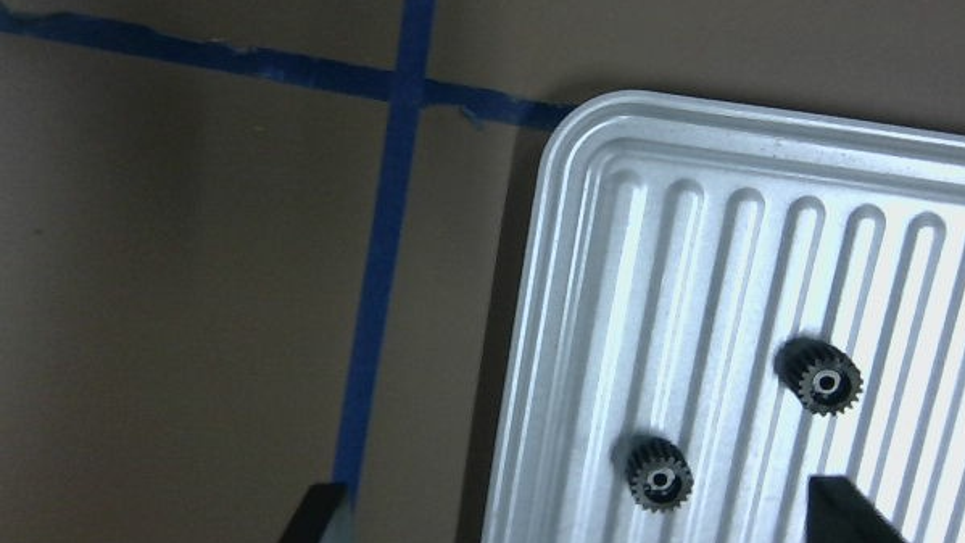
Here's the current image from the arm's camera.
Question: Relative to my fingertips, how far to the side is the small black toothed bearing gear at (661, 480)?
Answer: 1.4 inches right

Question: State whether the ribbed silver metal tray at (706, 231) appears left or right of the gripper.
Answer: Right

Question: how far away is the small black toothed bearing gear at (661, 480) from the camera in this shot
Answer: Around 9.8 inches

Question: In the picture from the camera on the wrist, what's the up/down difference between the ribbed silver metal tray and the gripper's direction line?
Answer: 2.0 inches up

Question: what's the forward distance to the ribbed silver metal tray from the fingertips along the gripper's axis
Answer: Around 3.4 inches

